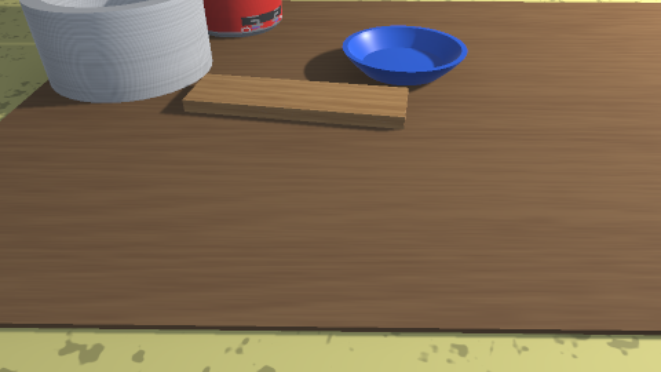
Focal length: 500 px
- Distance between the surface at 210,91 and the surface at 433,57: 5.5 in
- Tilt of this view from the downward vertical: 53 degrees
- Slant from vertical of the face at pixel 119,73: 0 degrees
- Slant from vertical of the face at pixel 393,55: 90 degrees
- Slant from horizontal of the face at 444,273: 0 degrees
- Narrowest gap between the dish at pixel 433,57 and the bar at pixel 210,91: 0.3 in
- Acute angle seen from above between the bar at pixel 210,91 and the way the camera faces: 79 degrees
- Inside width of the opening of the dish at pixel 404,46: 2.7 in
